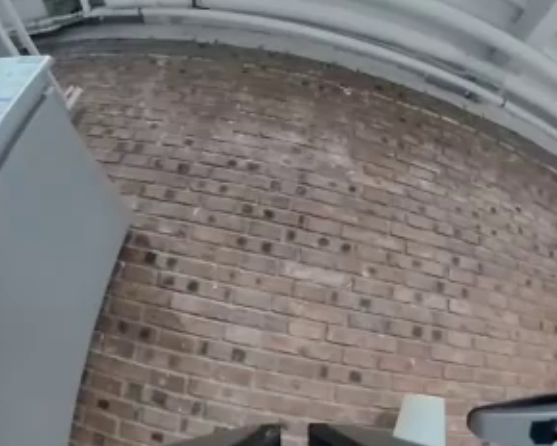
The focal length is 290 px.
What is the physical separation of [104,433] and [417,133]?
1667mm

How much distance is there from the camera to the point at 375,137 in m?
1.212

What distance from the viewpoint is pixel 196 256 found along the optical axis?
91.6 centimetres

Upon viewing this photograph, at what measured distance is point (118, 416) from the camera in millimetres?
677

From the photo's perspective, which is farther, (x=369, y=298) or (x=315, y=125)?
(x=315, y=125)

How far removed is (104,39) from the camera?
1.441 m

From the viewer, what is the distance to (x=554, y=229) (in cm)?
112.2

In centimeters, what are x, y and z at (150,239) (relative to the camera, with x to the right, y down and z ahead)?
(-42.6, 4.6, 93.2)

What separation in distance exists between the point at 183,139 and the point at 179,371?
33.48 inches

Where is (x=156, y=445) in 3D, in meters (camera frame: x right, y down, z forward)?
(-0.365, 0.623, 0.650)

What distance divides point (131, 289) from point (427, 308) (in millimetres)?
990

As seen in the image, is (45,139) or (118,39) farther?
(118,39)

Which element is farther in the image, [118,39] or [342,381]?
[118,39]

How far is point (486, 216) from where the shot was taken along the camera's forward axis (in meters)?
1.098

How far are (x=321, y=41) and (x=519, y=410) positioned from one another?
151.9 cm

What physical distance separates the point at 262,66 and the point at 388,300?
120.1 cm

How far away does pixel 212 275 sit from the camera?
0.892 meters

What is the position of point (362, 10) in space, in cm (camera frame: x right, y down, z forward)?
(35.9, -97.5, 118.0)

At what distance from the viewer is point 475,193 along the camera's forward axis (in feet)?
3.757

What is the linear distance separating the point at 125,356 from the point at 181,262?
13.42 inches

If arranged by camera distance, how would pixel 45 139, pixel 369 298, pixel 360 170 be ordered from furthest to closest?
pixel 360 170 → pixel 369 298 → pixel 45 139

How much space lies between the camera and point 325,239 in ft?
3.207

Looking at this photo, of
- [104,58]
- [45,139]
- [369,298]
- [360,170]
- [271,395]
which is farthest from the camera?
[104,58]
